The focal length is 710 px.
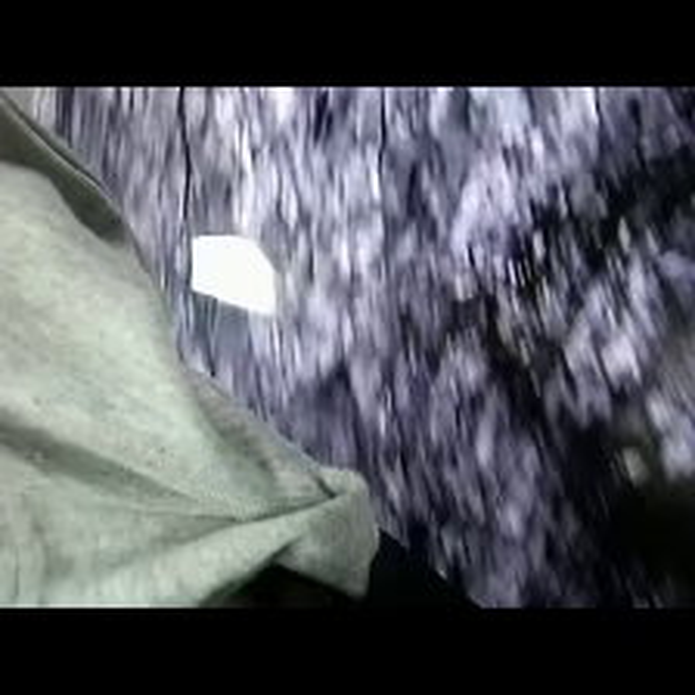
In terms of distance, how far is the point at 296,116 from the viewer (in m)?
0.315

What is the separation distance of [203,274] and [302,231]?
5.1 centimetres

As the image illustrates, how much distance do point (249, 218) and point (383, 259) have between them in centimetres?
6.4

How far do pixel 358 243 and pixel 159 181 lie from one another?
0.318 feet

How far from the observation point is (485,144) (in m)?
0.306

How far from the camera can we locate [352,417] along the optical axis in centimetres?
33.8

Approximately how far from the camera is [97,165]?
13.10 inches

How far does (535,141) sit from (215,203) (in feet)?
0.467

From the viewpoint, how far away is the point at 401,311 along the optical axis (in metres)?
0.325

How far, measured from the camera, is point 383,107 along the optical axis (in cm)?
31.0

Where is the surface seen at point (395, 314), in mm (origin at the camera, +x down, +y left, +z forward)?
(-33, -43, 326)

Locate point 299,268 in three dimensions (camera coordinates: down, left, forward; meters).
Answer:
(-0.055, 0.001, 0.329)

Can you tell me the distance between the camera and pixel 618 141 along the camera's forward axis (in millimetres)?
295

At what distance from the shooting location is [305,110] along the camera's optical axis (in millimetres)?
314

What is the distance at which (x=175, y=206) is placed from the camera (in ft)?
1.088

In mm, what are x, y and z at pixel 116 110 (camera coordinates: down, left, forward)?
(-127, 85, 327)

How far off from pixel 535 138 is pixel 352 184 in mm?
79

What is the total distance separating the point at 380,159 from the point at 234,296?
0.297 ft
